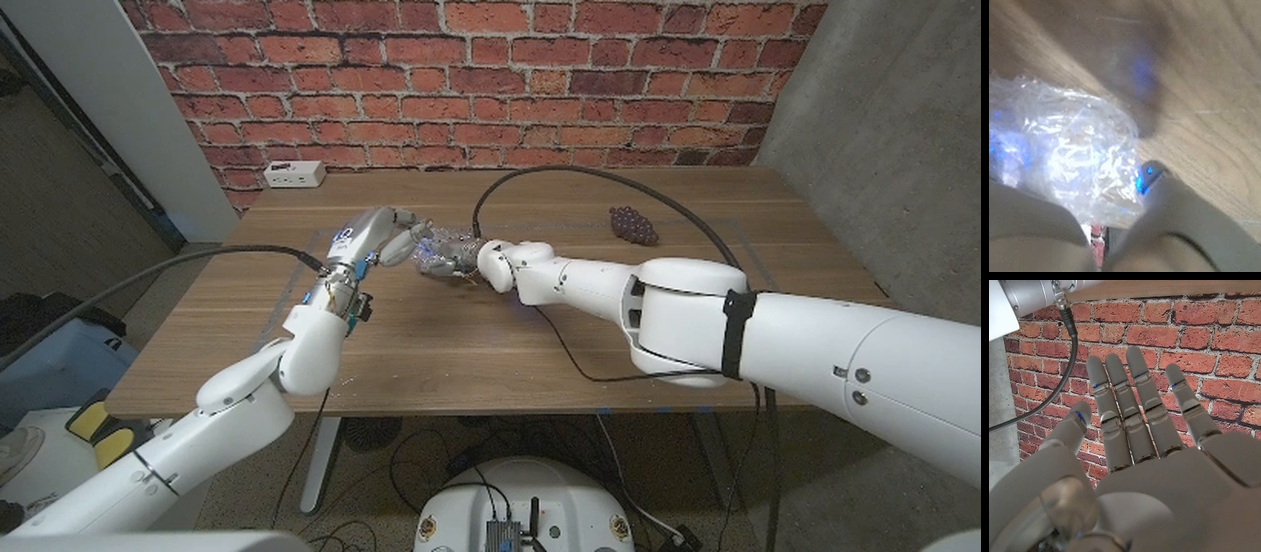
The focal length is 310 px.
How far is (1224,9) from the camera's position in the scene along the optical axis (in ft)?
0.273

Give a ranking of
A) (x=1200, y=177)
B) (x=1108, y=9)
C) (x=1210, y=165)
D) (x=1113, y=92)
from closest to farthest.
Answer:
(x=1108, y=9) → (x=1113, y=92) → (x=1210, y=165) → (x=1200, y=177)

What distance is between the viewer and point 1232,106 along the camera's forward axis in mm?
133

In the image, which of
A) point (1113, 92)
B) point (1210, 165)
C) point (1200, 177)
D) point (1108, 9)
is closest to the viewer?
point (1108, 9)

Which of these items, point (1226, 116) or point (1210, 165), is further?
point (1210, 165)

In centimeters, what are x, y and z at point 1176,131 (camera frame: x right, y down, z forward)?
(2.1, -0.2, 15.9)

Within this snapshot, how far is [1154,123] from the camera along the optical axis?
142mm

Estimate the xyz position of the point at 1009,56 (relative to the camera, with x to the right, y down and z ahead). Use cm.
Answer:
(-3.8, -2.5, 9.9)

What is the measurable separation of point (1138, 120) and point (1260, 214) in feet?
0.743

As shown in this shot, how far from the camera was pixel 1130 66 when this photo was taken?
0.107m

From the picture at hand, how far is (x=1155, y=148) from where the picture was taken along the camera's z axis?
0.603 ft

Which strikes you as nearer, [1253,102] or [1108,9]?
[1108,9]

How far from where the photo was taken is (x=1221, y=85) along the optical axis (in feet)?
0.387

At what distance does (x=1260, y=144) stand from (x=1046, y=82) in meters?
0.102

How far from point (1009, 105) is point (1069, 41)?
0.120 feet

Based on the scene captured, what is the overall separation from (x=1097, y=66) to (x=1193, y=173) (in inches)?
5.35

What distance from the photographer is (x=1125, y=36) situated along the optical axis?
3.60 inches

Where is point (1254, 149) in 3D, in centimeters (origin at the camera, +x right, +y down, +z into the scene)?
(5.5, 0.5, 17.5)

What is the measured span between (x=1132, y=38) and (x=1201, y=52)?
0.020 metres

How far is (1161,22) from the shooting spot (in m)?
0.087

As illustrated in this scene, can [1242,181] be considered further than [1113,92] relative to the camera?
Yes

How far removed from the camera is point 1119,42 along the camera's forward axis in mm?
94

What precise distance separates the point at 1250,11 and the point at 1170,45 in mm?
19
